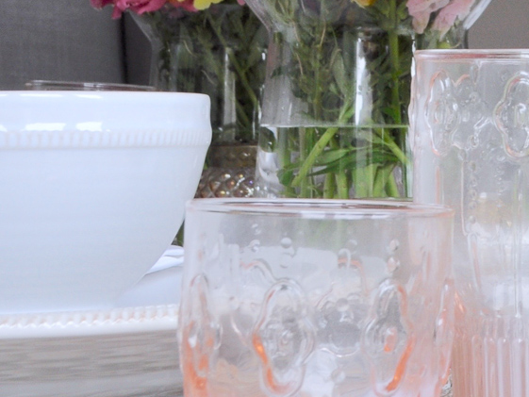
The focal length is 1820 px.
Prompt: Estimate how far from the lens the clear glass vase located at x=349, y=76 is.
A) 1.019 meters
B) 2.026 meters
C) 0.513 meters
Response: A

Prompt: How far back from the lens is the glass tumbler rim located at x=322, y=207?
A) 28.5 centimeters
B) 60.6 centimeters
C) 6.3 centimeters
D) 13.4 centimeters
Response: B

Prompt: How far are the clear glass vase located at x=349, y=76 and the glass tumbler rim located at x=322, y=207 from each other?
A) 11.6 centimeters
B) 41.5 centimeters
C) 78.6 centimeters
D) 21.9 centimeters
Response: B

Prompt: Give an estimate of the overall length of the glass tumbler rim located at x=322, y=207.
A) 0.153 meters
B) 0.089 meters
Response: B

